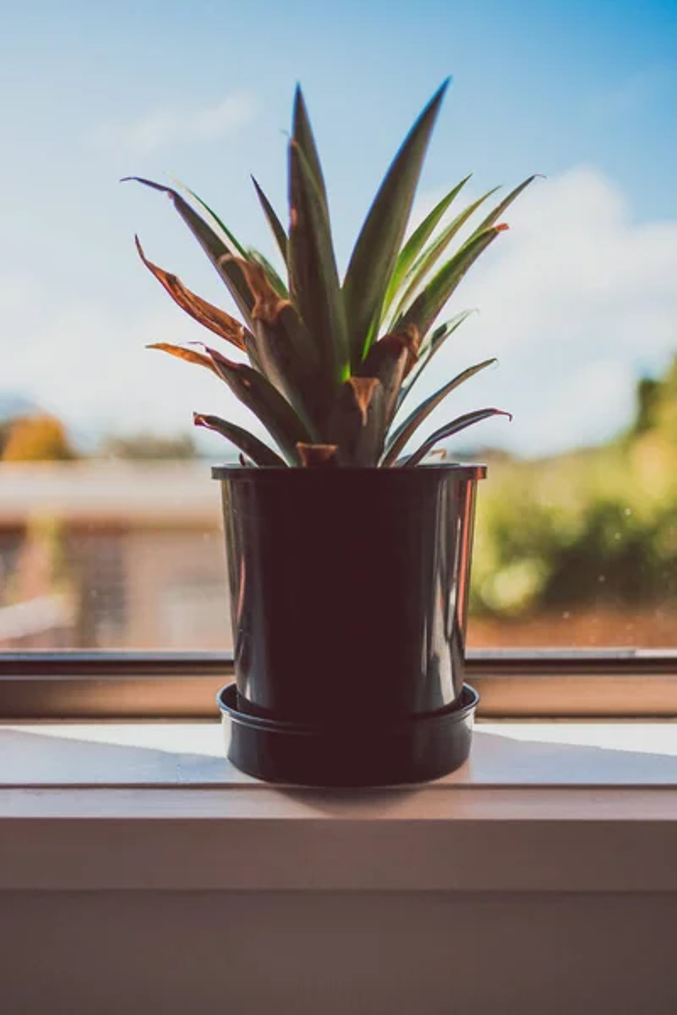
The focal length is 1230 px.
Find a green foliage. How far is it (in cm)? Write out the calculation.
Location: (332, 317)
Edge pixels: (275, 466), (444, 87)
Apparent size = √((444 − 275)² + (466 − 87)²) = 415 px
True size ≈ 20.3 cm
Depth = focal length × true size / apparent size = 1230 × 20.3 / 415 = 60.2 cm
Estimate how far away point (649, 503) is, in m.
0.796
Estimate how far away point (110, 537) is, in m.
0.820
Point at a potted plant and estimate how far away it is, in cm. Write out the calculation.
Location: (341, 479)
Edge pixels: (300, 93), (351, 784)
Apparent size = √((351 − 300)² + (784 − 93)²) = 693 px
True size ≈ 34.0 cm
Depth = focal length × true size / apparent size = 1230 × 34.0 / 693 = 60.3 cm
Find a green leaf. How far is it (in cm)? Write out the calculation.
Location: (385, 235)
Edge pixels: (354, 367), (445, 83)
Apparent size = √((445 − 354)² + (367 − 83)²) = 298 px
True size ≈ 14.6 cm
Depth = focal length × true size / apparent size = 1230 × 14.6 / 298 = 60.3 cm
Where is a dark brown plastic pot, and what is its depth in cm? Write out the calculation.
Location: (349, 604)
Edge pixels: (339, 784), (352, 469)
Apparent size = √((352 − 339)² + (784 − 469)²) = 315 px
True size ≈ 15.5 cm
Depth = focal length × true size / apparent size = 1230 × 15.5 / 315 = 60.5 cm
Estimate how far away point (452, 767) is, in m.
0.634
